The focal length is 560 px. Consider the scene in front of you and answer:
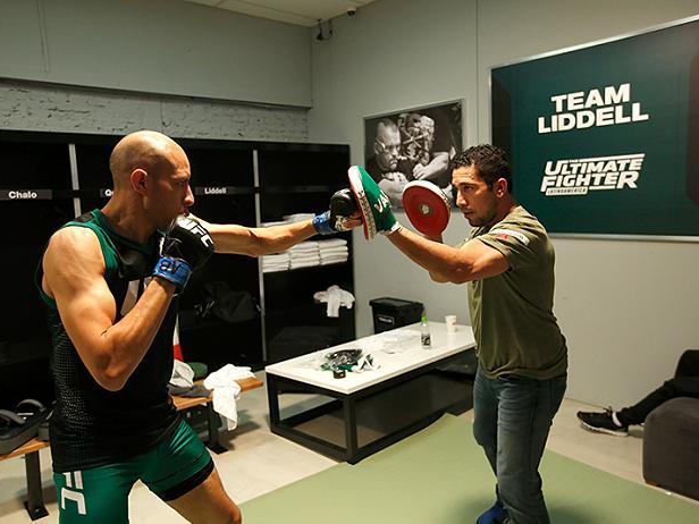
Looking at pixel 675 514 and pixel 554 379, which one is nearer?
pixel 554 379

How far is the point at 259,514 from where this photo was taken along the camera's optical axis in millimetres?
2581

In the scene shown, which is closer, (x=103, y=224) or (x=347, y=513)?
(x=103, y=224)

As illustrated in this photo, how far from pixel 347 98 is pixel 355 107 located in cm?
15

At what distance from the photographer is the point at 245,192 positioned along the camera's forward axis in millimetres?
4455

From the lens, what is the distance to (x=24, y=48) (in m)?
3.93

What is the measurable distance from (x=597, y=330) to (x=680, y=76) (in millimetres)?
1605

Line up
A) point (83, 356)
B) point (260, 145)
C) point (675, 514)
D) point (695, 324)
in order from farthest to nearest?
point (260, 145) → point (695, 324) → point (675, 514) → point (83, 356)

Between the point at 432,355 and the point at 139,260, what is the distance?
7.43 feet

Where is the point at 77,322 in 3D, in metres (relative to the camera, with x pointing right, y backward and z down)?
(-0.66, -1.36, 0.15)

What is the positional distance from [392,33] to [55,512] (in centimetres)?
418

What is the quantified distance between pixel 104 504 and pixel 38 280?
64 centimetres

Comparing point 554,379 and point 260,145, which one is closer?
point 554,379

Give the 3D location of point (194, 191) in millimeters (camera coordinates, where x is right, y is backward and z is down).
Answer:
(-1147, -4166, -525)

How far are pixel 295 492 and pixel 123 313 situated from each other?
1.60m

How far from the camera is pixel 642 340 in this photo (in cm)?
347

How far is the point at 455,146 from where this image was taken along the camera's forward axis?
4377 mm

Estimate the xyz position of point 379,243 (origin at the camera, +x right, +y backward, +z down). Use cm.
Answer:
(28, -515, -17)

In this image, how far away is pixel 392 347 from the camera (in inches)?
146

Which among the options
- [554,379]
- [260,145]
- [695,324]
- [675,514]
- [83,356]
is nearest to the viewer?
[83,356]

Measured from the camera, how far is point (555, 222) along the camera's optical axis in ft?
12.5

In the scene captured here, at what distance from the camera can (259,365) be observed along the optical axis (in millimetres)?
4998

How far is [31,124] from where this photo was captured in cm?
412
